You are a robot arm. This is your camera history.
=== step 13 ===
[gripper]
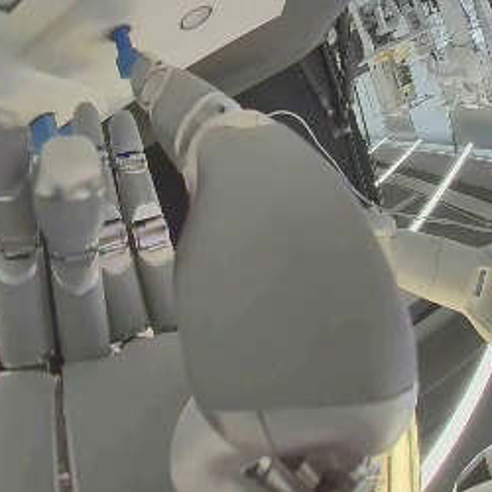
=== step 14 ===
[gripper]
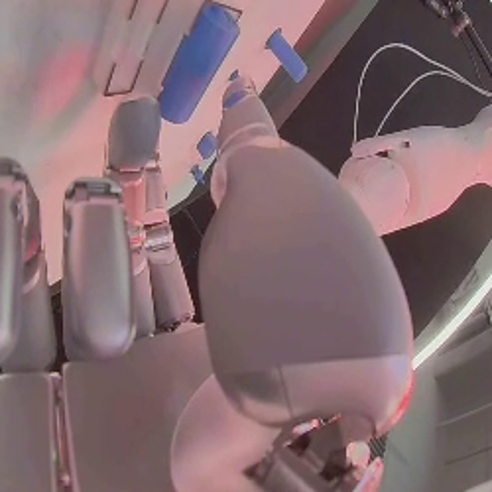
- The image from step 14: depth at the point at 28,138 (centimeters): 10
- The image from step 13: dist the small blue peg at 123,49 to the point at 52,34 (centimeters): 3
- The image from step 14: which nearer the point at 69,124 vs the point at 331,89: point at 69,124
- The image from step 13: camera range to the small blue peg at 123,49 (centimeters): 10
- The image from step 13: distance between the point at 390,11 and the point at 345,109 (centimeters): 334
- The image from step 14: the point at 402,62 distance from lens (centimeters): 56
